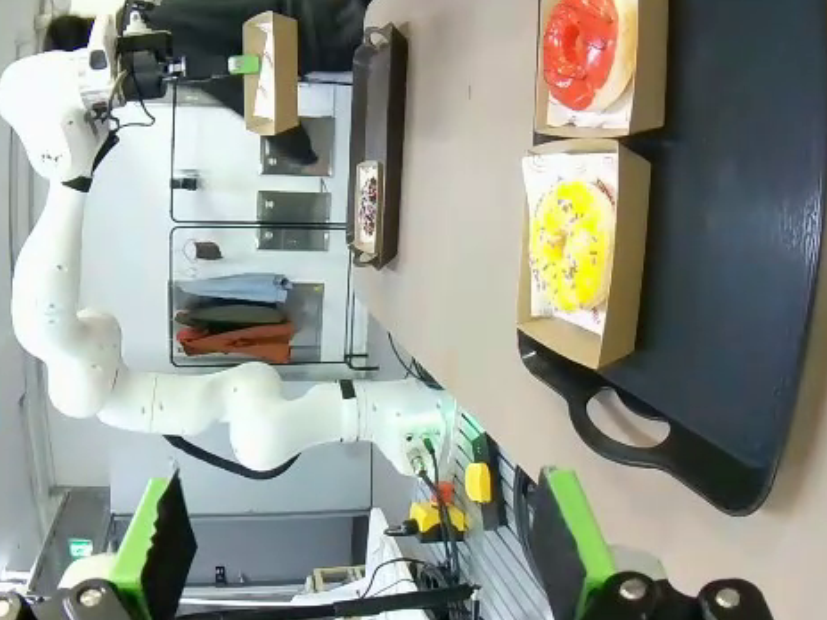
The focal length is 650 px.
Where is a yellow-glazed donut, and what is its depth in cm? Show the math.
Position in the image: (571, 225)
Endpoints: (572, 180), (572, 310)
Apparent size = 310 - 180 = 130 px
Real size ≈ 9.0 cm
Distance = focal length * real size / apparent size = 650 * 9.0 / 130 = 45.0 cm
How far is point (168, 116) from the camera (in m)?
4.127
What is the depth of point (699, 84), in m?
0.325
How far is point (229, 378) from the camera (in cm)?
117.6
